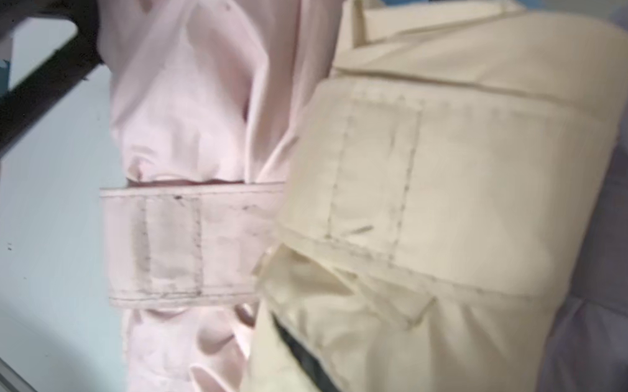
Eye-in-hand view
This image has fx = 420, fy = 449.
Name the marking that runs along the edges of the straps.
Lines of dark stitching
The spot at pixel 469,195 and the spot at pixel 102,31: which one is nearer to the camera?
The spot at pixel 469,195
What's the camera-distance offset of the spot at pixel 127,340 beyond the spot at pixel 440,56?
5.7 cm
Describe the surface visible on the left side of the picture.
A plain, pale bluish-grey surface
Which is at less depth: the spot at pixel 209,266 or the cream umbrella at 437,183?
The cream umbrella at 437,183
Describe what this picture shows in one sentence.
A close-up of folded fabric items that look like rolled-up umbrellas, a cream one in front of a pale pink one, each wrapped with a stitched strap, with a greyish-purple one partly visible at the right.
